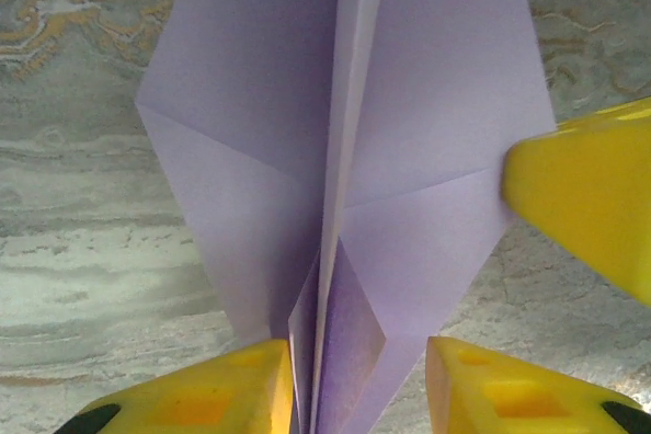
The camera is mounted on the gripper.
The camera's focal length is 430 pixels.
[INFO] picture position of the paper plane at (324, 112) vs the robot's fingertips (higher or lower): higher
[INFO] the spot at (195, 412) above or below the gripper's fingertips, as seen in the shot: below
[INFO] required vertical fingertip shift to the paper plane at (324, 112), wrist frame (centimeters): up 5
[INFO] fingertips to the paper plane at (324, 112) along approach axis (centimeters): 3
